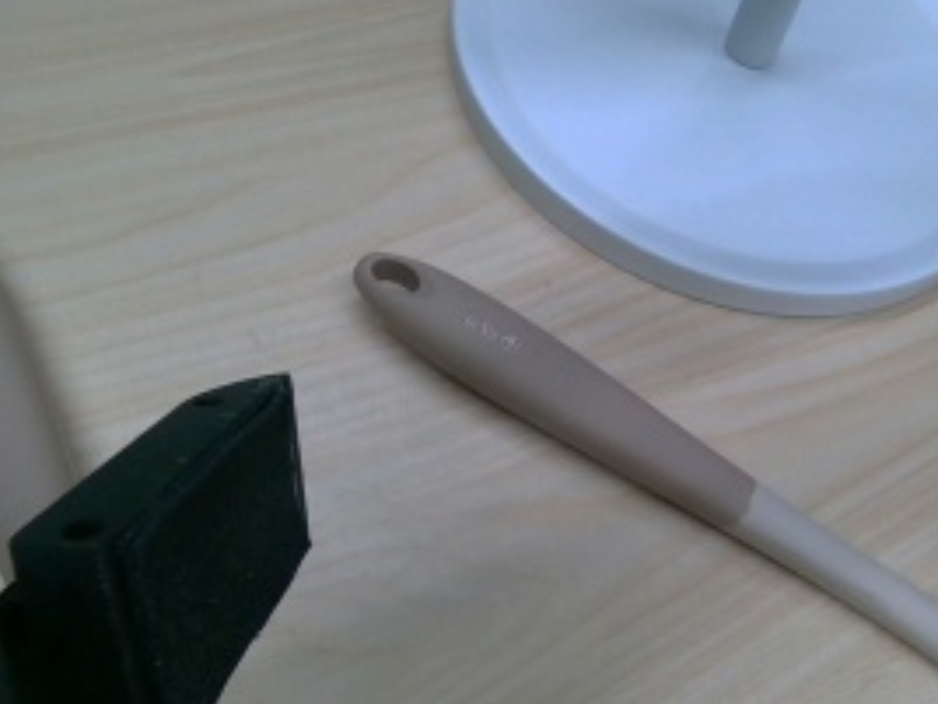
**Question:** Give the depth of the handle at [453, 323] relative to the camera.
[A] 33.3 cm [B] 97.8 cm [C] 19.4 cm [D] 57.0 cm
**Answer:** C

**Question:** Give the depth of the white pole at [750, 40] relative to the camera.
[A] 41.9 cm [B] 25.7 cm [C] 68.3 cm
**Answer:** B

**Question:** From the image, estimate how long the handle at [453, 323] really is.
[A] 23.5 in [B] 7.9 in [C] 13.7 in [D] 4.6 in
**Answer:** D

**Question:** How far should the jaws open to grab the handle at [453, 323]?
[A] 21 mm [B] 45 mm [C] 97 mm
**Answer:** A

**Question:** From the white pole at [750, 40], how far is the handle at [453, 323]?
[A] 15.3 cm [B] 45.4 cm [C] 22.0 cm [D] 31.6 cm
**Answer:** A

